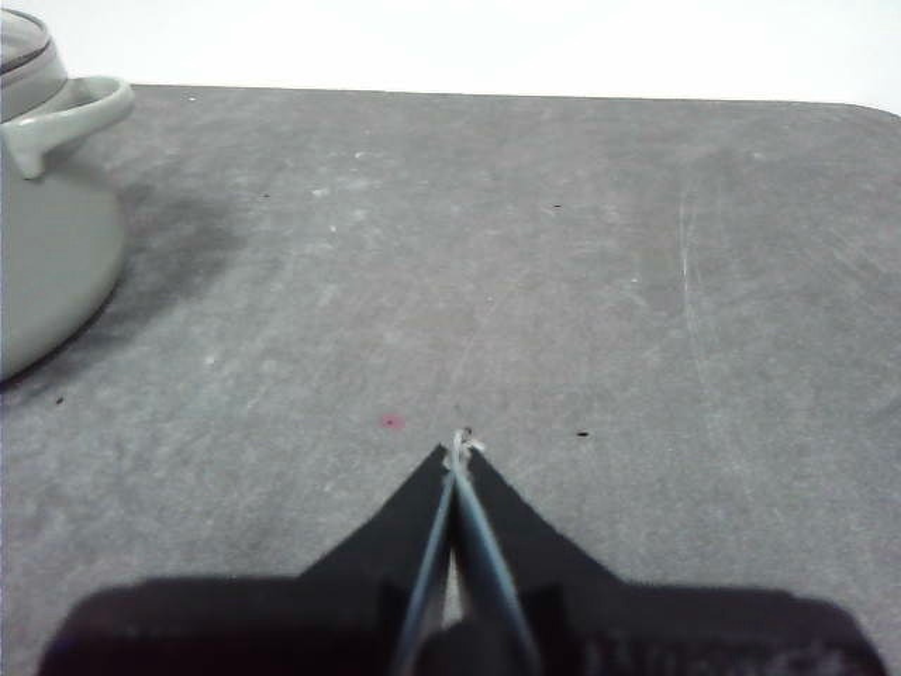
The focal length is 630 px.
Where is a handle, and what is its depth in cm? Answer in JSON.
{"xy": [61, 116], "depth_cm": 26.5}
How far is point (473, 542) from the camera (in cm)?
9.9
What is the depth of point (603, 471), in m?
0.269
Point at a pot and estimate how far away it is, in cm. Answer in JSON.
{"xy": [64, 235], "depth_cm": 29.5}
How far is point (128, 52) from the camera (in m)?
0.701
